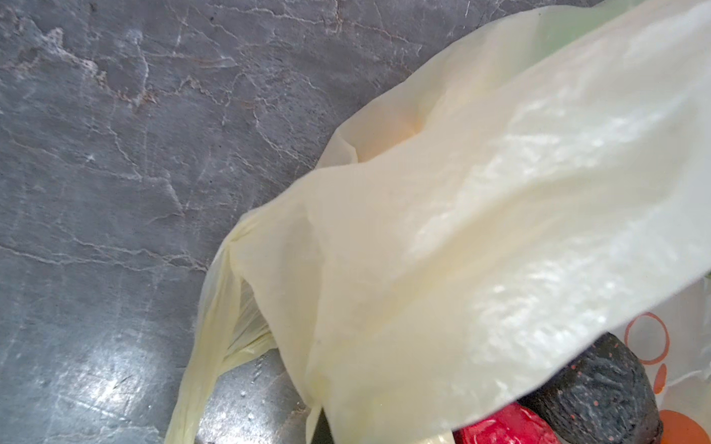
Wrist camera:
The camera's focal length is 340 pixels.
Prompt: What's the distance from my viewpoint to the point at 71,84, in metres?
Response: It's about 0.120 metres away.

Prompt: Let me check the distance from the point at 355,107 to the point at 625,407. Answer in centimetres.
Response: 17.4 centimetres or so.

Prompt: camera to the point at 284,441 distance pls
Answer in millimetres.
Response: Roughly 146 millimetres from the viewpoint.

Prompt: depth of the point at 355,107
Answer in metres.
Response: It's roughly 0.160 metres from the lens.

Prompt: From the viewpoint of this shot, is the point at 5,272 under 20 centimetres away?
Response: yes

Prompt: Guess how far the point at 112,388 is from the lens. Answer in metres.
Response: 0.124 metres.

